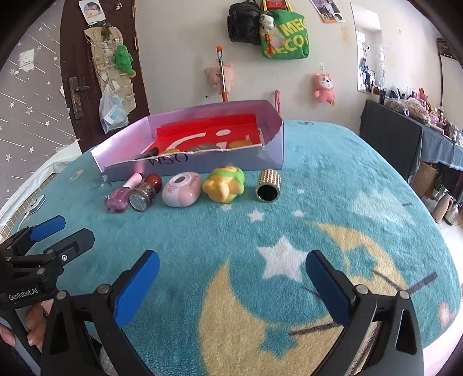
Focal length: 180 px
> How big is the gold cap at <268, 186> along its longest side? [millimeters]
36 millimeters
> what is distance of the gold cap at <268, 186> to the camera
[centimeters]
17.8 centimeters
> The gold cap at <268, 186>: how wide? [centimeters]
2.3 centimeters
